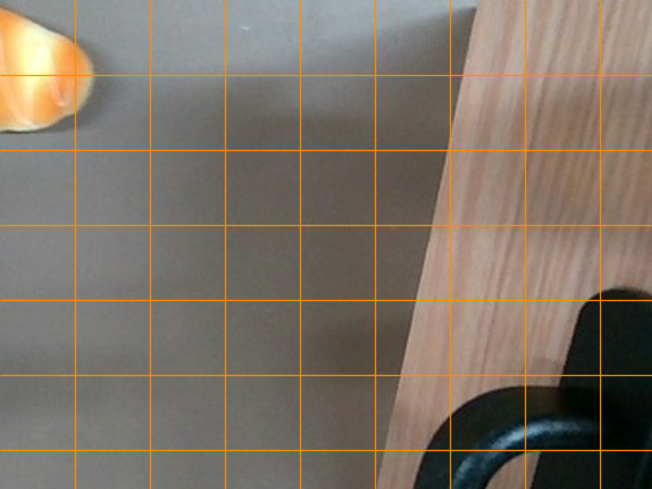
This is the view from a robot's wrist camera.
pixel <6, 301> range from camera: 35.8 centimeters
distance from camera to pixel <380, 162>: 39.2 centimeters
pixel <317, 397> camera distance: 41.6 centimeters
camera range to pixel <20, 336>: 36.4 centimeters
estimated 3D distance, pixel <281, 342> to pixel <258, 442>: 6.0 centimeters
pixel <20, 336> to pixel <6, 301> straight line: 1.9 centimeters
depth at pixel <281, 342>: 40.2 centimeters
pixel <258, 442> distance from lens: 41.4 centimeters
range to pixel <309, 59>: 37.1 centimeters
